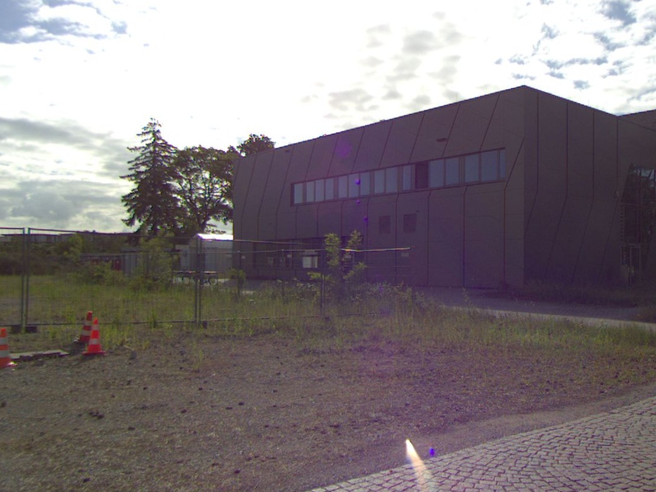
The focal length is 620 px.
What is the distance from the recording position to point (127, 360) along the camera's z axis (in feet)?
29.3

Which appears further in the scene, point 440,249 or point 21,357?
point 440,249

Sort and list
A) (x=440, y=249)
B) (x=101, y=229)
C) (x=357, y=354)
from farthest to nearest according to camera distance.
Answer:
(x=440, y=249) > (x=101, y=229) > (x=357, y=354)

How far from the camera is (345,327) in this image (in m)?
13.6

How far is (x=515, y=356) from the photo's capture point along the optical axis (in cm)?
970

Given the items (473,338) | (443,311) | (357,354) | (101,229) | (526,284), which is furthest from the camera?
(526,284)

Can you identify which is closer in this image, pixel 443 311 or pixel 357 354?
pixel 357 354

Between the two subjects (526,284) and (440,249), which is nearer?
(526,284)

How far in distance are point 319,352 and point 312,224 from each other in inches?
1382

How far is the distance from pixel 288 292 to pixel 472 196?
1548 centimetres

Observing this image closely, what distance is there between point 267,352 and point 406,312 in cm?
569

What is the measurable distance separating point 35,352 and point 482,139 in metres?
27.3

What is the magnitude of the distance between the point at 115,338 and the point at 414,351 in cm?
488

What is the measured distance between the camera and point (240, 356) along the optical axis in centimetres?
940

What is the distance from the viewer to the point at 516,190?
102 ft

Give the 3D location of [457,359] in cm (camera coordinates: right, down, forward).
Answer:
(197, 165, 927)

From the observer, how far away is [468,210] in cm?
3332

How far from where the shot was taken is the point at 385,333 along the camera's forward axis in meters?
12.3

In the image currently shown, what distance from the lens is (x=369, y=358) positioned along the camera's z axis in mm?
9475

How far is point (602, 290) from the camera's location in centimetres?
2295

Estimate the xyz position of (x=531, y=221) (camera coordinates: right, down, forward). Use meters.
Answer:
(10.43, -1.22, 31.25)

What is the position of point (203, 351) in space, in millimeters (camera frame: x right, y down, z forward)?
(-1884, 1552, 9699)

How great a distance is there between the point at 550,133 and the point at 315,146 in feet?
58.5
